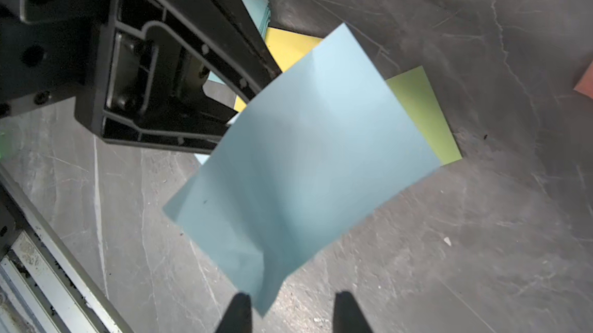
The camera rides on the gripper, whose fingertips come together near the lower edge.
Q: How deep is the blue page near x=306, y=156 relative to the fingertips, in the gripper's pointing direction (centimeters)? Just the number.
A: 4
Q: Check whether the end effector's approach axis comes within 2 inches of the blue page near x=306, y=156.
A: Yep.
